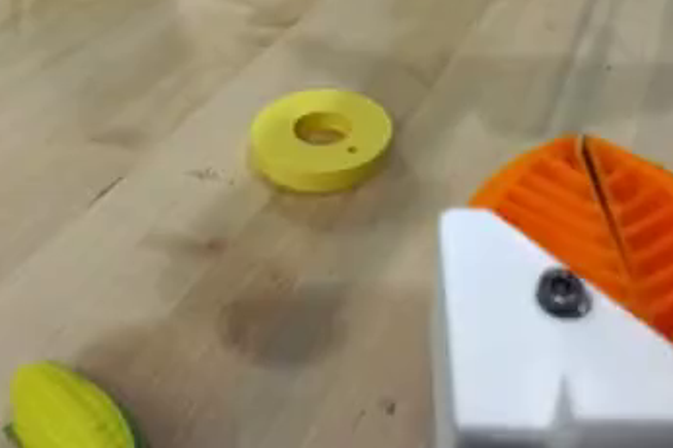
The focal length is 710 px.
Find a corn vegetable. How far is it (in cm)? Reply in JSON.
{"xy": [74, 417], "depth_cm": 27.2}
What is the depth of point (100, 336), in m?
0.34
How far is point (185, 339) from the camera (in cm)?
34.0
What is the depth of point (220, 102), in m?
0.50
